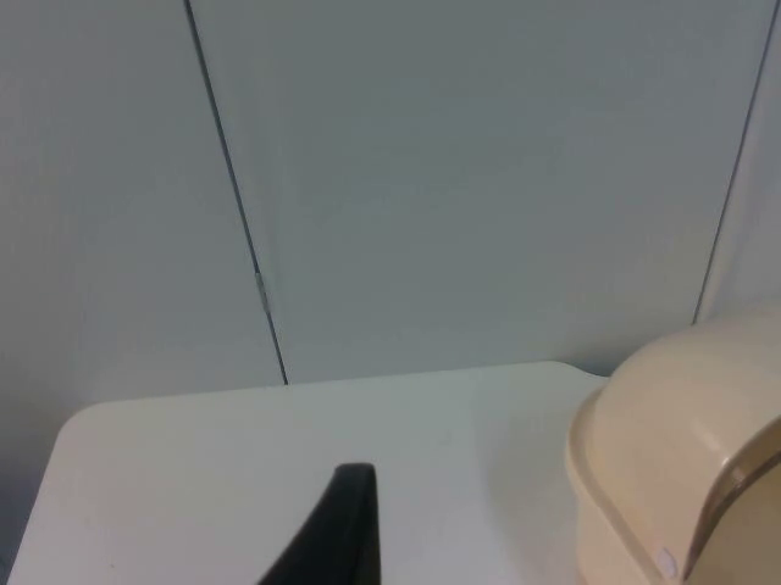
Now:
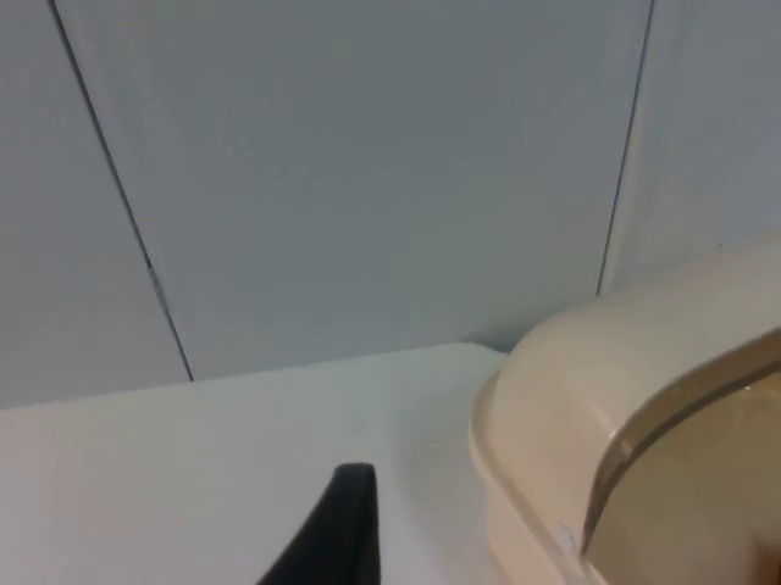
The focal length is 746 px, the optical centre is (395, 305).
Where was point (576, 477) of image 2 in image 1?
[683, 501]
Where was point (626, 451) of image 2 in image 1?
[738, 479]
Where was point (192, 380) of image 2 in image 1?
[285, 384]
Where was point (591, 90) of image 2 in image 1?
[702, 114]
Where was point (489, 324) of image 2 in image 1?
[581, 344]
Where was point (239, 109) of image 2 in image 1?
[354, 126]
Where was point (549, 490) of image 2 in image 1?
[652, 513]
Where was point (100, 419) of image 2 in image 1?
[201, 416]
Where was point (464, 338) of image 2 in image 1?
[554, 356]
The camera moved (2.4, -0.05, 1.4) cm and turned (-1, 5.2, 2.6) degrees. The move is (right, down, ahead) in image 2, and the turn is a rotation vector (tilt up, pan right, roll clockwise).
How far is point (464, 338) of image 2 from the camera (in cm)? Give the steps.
In image 1: (554, 356)
Lens distortion: small
Corrected for the turn = (554, 356) rotated by (1, -5.2, -2.6) degrees = (486, 337)
Parallax in x = 486 − 464 = 22 px
Pixels from centre = 486 − 395 = 91 px
Depth = (focal length × move right − pixels from centre × move ahead) ÷ parallax = (746 × 2.4 − 91 × 1.4) ÷ 22 = (1790.4 − 127.4) ÷ 22 = 1663 ÷ 22 = 75.6 cm
